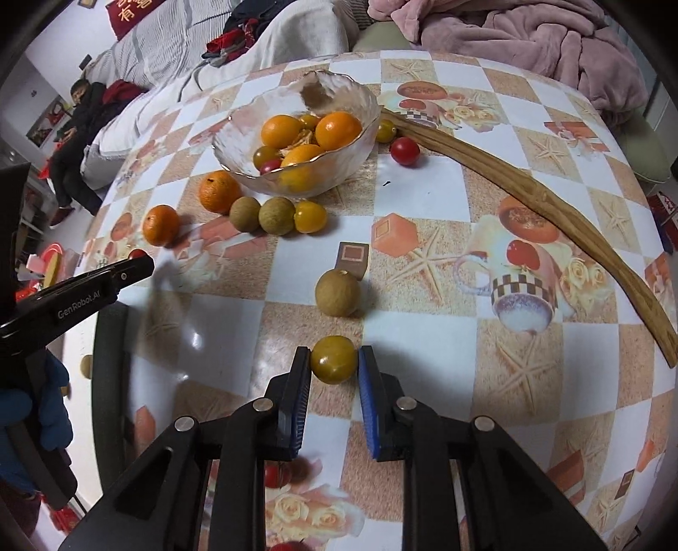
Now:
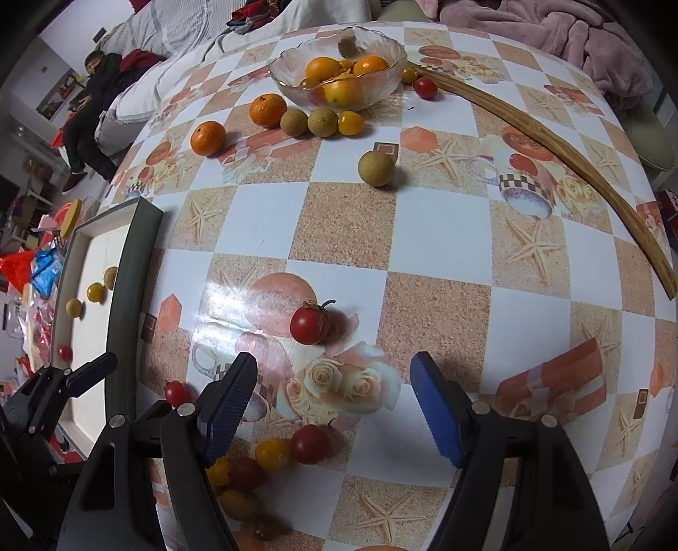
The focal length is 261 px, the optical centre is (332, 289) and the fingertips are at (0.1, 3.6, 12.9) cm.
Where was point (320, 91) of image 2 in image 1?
[268, 180]
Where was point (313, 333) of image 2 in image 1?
[276, 482]
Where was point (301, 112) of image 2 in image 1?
[254, 201]
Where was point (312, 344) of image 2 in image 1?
[276, 488]
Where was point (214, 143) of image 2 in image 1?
[165, 235]
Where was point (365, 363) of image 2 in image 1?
[330, 501]
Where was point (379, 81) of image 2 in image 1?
[343, 159]
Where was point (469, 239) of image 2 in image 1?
[447, 378]
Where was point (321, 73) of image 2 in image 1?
[277, 138]
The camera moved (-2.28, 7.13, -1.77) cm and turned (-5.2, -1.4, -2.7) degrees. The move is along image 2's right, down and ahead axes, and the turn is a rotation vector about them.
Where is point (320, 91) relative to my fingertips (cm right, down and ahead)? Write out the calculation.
In image 1: (268, 180)
Lens distortion: too large to triangulate
Depth ≈ 15.9 cm
Right of the camera ≈ -1.0 cm
Down from the camera ≈ -15.3 cm
Offset = (right, down, depth) - fingertips = (-1.0, -15.3, 15.9) - (0.1, 3.6, 12.9) = (-1.1, -18.9, 3.0) cm
Is that point where the fingertips would close? no
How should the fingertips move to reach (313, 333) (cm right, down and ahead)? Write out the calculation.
In image 1: (276, 482)
Lens distortion: too large to triangulate
Depth ≈ 13.9 cm
Right of the camera = (x - centre x) · depth / focal length = (313 - 332) · 13.9 / 261 = -1.0 cm
Down from the camera = (y - centre y) · depth / focal length = (333 - 289) · 13.9 / 261 = 2.3 cm
Offset = (right, down, depth) - fingertips = (-1.0, 2.3, 13.9) - (0.1, 3.6, 12.9) = (-1.1, -1.3, 1.0) cm
Is that point where the fingertips would close? maybe
